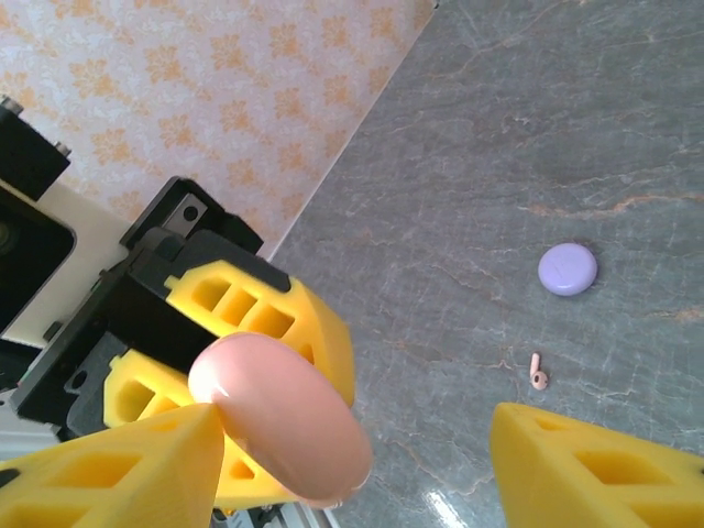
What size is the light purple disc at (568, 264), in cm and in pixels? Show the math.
Real size ~ 4.9 cm
Opposite edges: (568, 243), (568, 296)
Size in the image = 296 - 243 = 53 px
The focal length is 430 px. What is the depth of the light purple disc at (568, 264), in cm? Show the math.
Distance = focal length * real size / size in the image = 430 * 4.9 / 53 = 39.8 cm
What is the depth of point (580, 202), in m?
0.420
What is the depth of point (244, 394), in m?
0.092
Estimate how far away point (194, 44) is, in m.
0.625
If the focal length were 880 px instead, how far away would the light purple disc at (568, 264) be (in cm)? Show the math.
Distance = focal length * real size / size in the image = 880 * 4.9 / 53 = 81.4 cm
